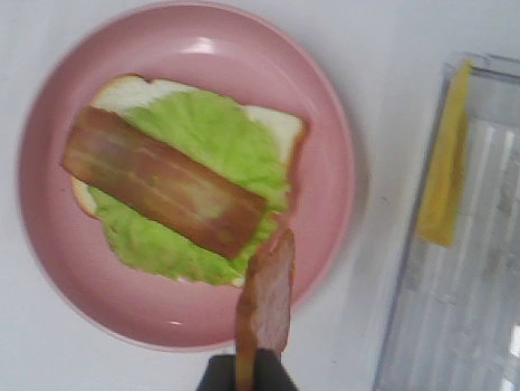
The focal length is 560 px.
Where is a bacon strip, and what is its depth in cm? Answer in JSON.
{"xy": [111, 155], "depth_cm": 33.3}
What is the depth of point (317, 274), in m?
0.32
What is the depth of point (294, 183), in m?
0.35
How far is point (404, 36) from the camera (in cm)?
35.0
